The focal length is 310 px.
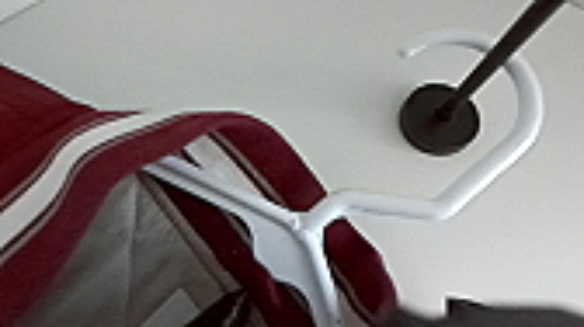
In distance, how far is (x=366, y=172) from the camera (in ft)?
0.634

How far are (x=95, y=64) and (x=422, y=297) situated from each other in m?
0.253

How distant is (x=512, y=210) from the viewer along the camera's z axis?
0.622 ft

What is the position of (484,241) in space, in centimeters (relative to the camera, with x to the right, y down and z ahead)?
(11.7, 4.1, 18.4)

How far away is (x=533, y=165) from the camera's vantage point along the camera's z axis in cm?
19.8

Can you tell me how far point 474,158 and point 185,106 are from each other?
189 mm

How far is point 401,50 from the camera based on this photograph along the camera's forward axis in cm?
21.7

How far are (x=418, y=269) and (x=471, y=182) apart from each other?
0.209 ft

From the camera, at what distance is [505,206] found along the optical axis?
0.190 m

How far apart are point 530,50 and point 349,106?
0.465 feet

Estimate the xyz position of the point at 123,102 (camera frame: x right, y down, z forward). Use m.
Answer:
(-0.107, -0.045, 0.203)

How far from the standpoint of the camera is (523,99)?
8.28 inches

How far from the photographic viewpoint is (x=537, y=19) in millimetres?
117

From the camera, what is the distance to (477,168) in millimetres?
194

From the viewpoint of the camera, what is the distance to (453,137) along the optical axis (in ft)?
0.642

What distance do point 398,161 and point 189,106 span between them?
0.139 metres

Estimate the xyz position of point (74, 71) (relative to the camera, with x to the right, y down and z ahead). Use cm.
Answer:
(-14.3, -6.7, 20.7)

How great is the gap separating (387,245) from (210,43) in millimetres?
176
